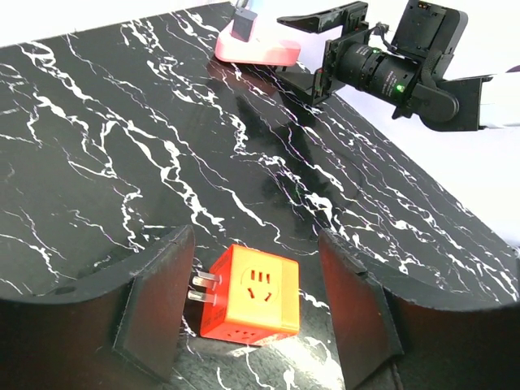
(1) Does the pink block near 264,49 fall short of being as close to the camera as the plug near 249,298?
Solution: Yes
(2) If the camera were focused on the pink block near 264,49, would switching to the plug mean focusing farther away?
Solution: No
